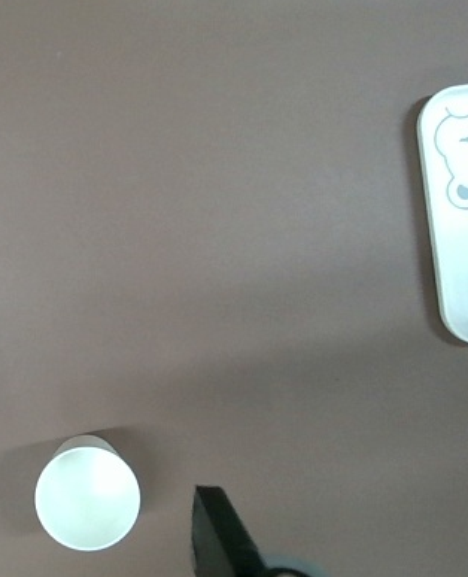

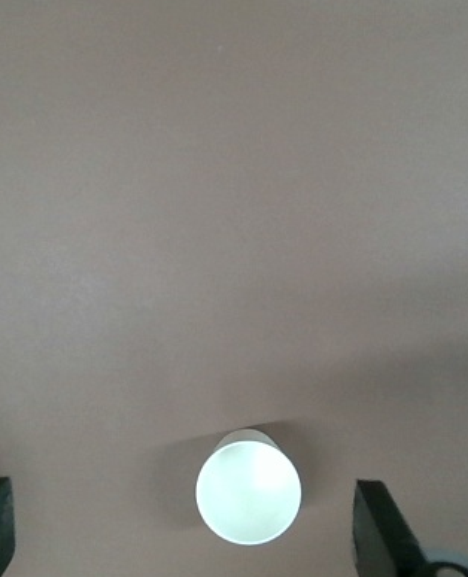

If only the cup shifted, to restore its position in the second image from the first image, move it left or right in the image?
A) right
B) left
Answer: A
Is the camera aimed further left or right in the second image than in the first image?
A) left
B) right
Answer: A
